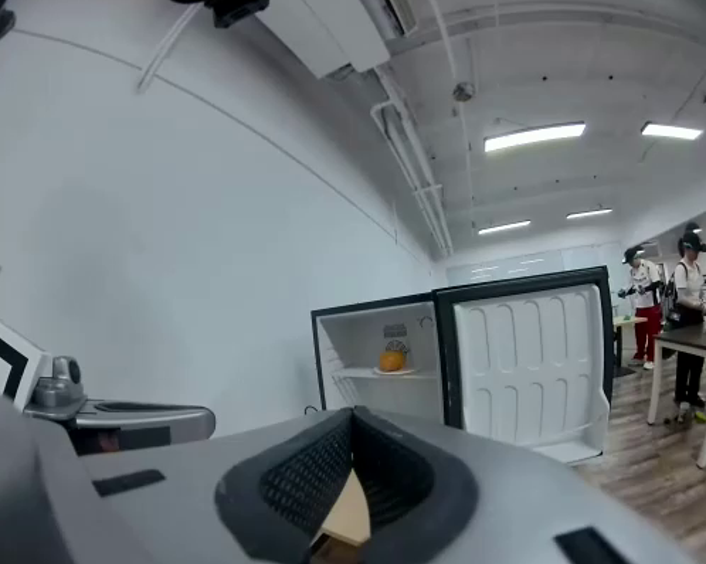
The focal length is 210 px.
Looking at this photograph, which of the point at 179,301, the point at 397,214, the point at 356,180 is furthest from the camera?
the point at 397,214

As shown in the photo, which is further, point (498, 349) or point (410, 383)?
point (410, 383)

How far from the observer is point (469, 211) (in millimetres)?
3719

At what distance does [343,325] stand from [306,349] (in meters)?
0.277

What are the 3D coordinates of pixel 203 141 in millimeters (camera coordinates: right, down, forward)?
(-550, -533, 632)

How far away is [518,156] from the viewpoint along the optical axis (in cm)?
243.8

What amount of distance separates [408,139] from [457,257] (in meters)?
3.041

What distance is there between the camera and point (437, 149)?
100.74 inches

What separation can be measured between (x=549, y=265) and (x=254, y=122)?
485.2 cm

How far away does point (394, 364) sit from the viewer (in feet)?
1.896

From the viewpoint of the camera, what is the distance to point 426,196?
2533 millimetres

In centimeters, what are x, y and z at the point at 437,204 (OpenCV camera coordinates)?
(110.8, -103.9, 266.2)

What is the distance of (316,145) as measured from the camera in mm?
1307

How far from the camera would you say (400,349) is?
711 mm

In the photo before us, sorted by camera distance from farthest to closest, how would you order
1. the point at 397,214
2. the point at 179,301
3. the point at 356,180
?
the point at 397,214 > the point at 356,180 > the point at 179,301

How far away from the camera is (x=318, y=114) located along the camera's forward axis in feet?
4.609

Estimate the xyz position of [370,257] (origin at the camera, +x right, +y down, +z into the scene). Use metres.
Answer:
(0.141, -0.199, 1.698)

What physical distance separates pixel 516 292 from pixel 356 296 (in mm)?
1066

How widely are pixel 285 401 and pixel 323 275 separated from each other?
2.124ft

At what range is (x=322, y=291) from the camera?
1.096 metres

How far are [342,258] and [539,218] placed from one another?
4.454 meters

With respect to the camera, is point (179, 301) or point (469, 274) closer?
point (179, 301)

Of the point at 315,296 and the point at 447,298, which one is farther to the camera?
the point at 315,296
